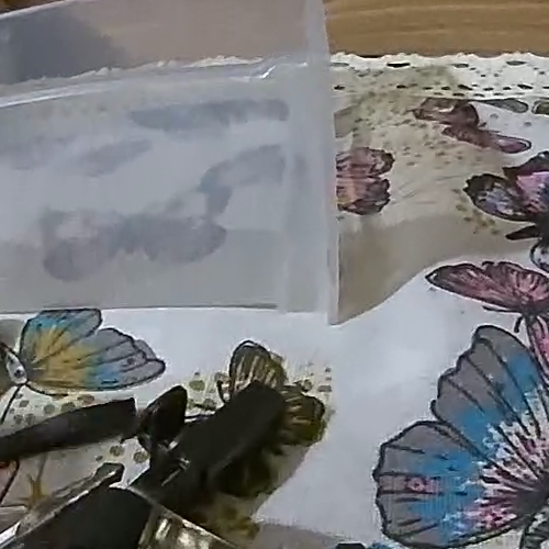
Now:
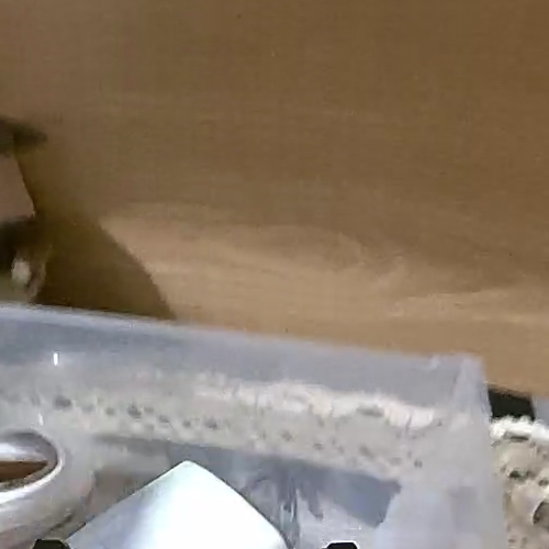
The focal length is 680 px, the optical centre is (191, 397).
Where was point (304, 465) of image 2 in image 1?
[232, 101]
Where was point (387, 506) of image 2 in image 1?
[298, 110]
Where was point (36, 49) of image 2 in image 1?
out of view
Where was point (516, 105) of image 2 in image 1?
out of view
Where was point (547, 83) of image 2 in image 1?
out of view
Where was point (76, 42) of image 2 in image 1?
out of view
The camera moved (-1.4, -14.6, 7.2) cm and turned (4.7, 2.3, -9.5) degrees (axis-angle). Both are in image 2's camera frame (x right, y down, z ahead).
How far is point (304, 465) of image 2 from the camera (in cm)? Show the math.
Match in image 1: (232, 101)
Lens distortion: too large to triangulate
Depth: about 26.3 cm
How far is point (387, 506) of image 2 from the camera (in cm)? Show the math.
Match in image 1: (298, 110)
Lens distortion: too large to triangulate
Depth: about 24.7 cm
